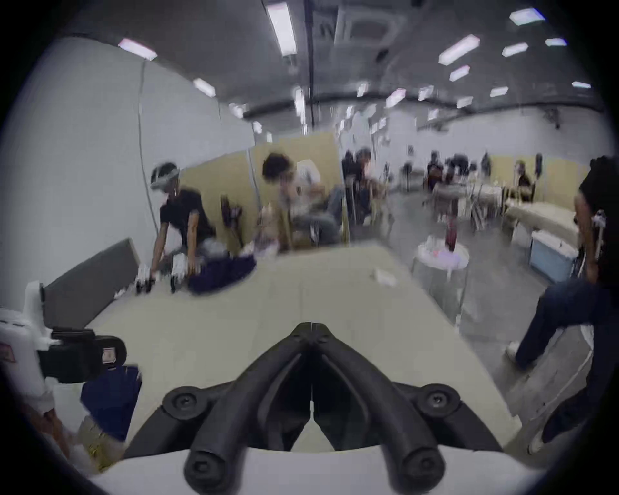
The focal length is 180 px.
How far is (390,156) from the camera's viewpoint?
6523 millimetres

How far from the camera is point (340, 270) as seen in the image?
2.851 ft

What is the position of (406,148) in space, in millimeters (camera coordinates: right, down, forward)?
(4072, -4177, 6323)

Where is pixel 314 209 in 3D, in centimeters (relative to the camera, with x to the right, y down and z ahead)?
(4.7, -36.1, 169.8)

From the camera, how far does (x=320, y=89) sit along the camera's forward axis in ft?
16.578

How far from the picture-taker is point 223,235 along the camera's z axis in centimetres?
205.5

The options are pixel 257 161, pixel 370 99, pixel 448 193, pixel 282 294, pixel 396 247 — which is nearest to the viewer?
pixel 282 294

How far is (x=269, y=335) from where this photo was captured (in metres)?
0.532

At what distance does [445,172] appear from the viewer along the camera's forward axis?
3.274 metres

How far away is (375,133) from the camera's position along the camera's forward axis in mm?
6230

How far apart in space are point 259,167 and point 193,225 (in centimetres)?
105.8

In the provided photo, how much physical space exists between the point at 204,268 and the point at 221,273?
0.454 ft

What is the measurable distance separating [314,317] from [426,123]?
9.324 m

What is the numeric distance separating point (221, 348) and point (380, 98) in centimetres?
810.6

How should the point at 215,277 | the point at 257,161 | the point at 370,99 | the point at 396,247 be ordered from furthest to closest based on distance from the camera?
the point at 370,99 → the point at 396,247 → the point at 257,161 → the point at 215,277

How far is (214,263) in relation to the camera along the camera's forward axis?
3.298 ft

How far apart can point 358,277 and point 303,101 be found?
6.499 meters

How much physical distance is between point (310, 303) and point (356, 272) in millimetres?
283

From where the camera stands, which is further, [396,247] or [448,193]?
[448,193]

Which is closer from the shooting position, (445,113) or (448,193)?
(448,193)

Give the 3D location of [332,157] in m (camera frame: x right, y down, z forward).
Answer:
(0.239, -0.954, 1.773)

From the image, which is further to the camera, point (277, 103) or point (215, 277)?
point (277, 103)

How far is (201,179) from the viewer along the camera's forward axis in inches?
73.96
